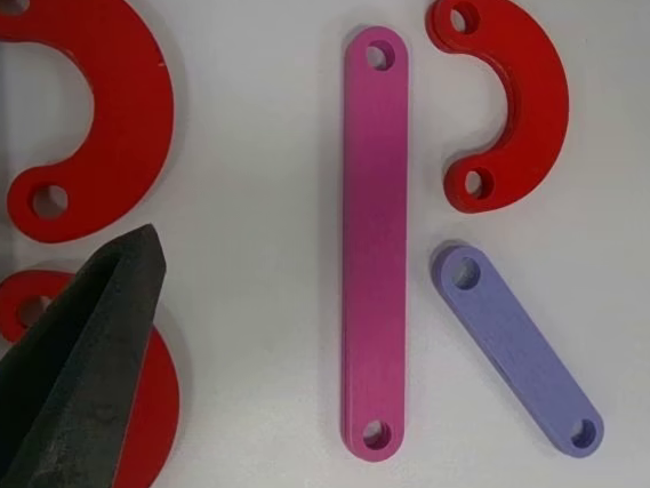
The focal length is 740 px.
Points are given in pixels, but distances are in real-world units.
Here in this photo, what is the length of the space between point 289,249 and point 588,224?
0.345 ft

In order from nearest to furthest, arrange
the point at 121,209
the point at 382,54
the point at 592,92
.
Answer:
the point at 121,209 < the point at 382,54 < the point at 592,92

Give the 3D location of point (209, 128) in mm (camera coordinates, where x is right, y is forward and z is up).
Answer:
(-32, 215, 32)

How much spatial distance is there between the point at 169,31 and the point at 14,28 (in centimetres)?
3.9

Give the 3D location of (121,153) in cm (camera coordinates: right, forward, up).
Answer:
(-5.3, 20.1, 2.3)

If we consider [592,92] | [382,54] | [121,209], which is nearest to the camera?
[121,209]

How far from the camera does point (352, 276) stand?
21.9 centimetres

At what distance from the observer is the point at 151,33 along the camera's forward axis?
0.210 metres

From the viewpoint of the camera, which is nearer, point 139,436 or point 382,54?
point 139,436

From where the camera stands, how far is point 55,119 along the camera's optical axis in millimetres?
204

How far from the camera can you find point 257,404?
0.715 ft

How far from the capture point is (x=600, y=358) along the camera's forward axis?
24.9 centimetres

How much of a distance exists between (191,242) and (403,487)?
101 millimetres

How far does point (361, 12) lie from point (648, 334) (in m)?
0.149

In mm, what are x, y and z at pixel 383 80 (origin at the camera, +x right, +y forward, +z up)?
(18, 220, 48)

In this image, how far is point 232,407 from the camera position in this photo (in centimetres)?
21.6

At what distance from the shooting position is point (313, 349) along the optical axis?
22.2cm

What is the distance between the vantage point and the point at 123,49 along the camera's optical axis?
20.1 cm

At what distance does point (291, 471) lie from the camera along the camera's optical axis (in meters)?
0.221

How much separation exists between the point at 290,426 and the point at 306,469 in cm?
1.4

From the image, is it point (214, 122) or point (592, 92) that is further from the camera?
point (592, 92)

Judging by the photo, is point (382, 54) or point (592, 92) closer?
point (382, 54)

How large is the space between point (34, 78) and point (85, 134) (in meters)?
0.019
